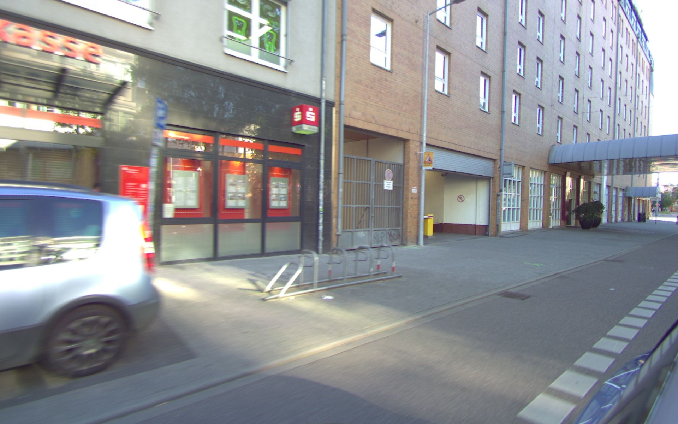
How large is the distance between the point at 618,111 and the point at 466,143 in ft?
105

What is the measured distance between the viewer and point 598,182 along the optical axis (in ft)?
107

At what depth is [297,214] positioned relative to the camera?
9.93 metres

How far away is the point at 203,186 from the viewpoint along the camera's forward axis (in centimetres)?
926

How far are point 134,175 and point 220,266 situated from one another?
2.45 m

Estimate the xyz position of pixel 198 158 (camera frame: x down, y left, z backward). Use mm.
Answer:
(-1131, 3248, -8362)

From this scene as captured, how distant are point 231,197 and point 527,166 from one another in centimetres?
1851

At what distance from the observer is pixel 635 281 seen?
7.52 m

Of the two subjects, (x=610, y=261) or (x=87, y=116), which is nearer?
(x=87, y=116)

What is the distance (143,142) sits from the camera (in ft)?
23.5

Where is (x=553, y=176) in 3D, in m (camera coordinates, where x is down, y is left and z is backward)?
(-2.09, -14.97, -23.92)

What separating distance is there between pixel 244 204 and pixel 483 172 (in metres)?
12.9

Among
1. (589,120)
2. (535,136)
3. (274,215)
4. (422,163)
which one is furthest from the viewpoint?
(589,120)

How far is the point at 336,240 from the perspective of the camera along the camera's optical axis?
10740 millimetres

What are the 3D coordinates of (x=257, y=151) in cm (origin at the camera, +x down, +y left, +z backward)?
(-152, 213, -977)

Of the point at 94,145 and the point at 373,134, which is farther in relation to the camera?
the point at 373,134

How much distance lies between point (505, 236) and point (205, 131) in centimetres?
1509

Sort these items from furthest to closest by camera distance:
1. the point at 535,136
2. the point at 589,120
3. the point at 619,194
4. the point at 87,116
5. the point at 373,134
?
the point at 619,194, the point at 589,120, the point at 535,136, the point at 373,134, the point at 87,116

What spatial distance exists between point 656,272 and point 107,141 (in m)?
12.9

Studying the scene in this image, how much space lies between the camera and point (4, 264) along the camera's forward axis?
268cm

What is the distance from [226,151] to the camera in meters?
9.66

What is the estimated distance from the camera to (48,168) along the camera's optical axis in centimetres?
1120

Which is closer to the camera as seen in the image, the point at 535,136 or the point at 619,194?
the point at 535,136
